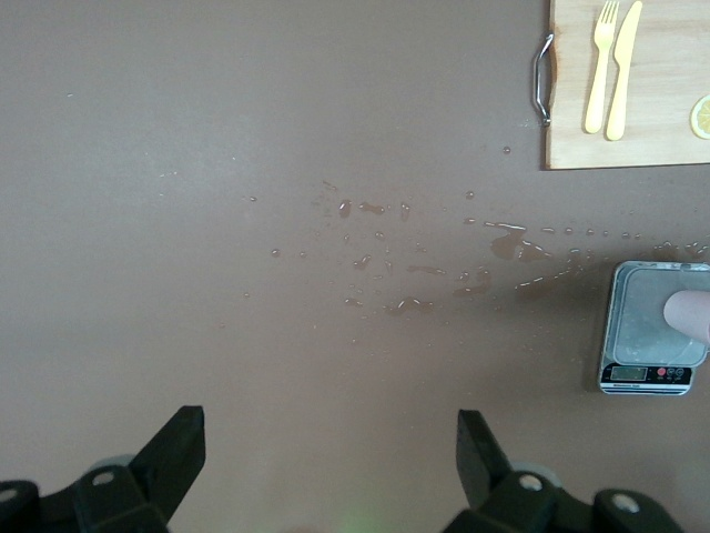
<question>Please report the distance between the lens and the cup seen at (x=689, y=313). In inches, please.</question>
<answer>21.7 inches.</answer>
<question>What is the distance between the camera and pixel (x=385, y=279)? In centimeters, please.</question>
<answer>61.7 centimeters.</answer>
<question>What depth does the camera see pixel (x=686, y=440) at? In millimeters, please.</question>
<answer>688 millimeters.</answer>
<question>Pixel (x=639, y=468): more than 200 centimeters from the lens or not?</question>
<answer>No.</answer>
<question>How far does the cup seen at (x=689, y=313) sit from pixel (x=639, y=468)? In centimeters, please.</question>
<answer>30.1 centimeters.</answer>
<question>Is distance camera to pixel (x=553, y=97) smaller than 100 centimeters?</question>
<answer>Yes.</answer>
